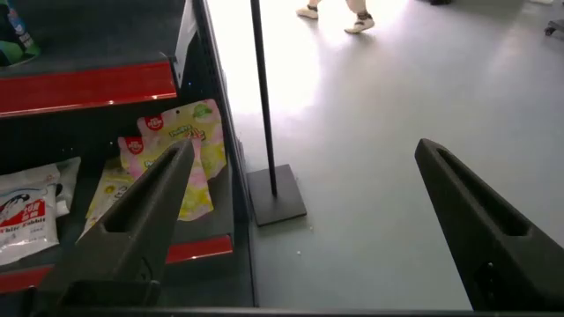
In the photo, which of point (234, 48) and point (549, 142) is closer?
point (549, 142)

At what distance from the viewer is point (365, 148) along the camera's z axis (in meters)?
1.513

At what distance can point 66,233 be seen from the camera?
0.643 m

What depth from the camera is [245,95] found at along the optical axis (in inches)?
72.04

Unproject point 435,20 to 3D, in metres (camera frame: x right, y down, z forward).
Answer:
(1.285, -1.155, 2.397)

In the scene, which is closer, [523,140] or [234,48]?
[523,140]

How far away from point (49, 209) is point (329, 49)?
77.67 inches

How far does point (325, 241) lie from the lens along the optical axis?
117.8 centimetres

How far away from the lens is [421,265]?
3.679ft

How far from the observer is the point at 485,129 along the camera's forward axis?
1.618 m

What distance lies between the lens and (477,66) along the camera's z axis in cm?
197.5

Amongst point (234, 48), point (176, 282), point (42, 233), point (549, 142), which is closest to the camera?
point (42, 233)

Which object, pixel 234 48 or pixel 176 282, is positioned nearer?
pixel 176 282

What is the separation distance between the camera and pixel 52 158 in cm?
76.7

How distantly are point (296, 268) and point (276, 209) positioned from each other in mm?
253

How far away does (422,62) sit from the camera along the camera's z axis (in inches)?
79.07

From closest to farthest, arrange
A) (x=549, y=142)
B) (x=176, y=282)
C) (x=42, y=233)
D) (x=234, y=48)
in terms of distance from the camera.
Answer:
(x=42, y=233) → (x=176, y=282) → (x=549, y=142) → (x=234, y=48)

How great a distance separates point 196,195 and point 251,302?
1.574 ft

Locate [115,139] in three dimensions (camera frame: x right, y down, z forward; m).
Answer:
(-0.440, -0.051, 0.760)

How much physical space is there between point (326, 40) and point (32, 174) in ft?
6.720

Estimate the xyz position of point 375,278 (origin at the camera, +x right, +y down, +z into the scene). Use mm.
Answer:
(353, 451, 1083)

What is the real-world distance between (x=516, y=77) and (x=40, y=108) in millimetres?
2450

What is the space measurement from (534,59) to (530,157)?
98.0cm
